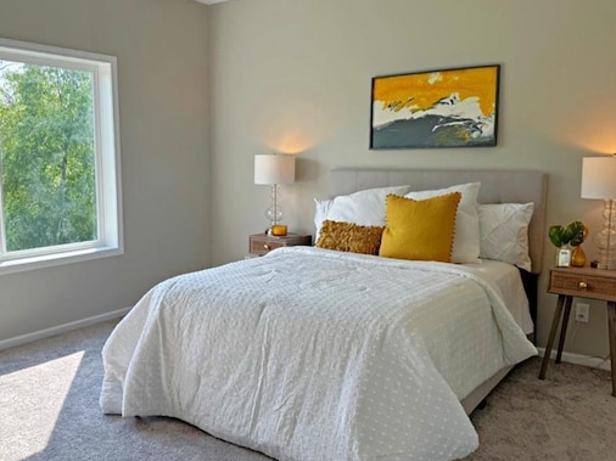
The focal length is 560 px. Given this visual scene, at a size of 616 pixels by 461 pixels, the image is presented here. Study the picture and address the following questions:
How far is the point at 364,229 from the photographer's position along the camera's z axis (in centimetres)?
363

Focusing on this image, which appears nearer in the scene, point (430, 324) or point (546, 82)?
point (430, 324)

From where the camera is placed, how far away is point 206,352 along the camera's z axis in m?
2.54

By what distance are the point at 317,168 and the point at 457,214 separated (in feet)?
4.83

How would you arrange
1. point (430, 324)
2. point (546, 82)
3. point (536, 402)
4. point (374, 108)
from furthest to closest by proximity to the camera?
1. point (374, 108)
2. point (546, 82)
3. point (536, 402)
4. point (430, 324)

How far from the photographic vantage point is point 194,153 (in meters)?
5.03

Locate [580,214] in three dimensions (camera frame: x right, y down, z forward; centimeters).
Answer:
(167, -10, 354)

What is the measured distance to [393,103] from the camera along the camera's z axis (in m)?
4.12

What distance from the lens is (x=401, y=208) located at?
11.3 feet

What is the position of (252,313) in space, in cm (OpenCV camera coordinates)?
(-24, 36, 245)

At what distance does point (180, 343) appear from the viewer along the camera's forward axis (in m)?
2.64

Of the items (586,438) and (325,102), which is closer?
(586,438)

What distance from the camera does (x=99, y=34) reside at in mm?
4126

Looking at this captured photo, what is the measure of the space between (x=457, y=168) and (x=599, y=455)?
6.60ft

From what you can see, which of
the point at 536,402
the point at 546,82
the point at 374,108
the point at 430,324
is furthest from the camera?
the point at 374,108

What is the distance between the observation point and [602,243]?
3.37 m

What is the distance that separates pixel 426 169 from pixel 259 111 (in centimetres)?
164

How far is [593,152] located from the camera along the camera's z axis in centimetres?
348

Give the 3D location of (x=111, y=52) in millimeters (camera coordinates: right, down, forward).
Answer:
(-1500, -1356, 4222)

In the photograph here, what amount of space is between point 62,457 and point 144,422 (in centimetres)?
41

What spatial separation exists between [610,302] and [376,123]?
6.46 feet

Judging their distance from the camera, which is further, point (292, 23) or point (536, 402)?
point (292, 23)

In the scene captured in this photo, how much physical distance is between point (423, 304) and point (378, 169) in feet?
6.44
